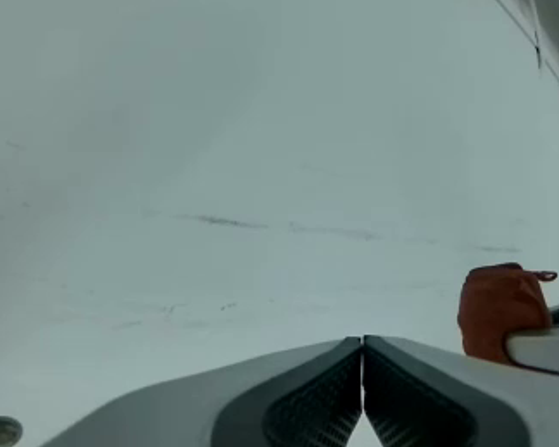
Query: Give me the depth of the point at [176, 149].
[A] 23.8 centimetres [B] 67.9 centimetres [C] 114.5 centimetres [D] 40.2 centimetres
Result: D
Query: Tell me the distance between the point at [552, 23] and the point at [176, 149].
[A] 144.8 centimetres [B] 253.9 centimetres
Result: B
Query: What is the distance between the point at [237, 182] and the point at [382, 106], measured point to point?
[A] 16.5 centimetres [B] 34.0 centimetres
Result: B
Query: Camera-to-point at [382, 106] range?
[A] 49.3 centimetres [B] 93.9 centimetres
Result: A
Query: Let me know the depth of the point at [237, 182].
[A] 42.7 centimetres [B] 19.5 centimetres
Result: A
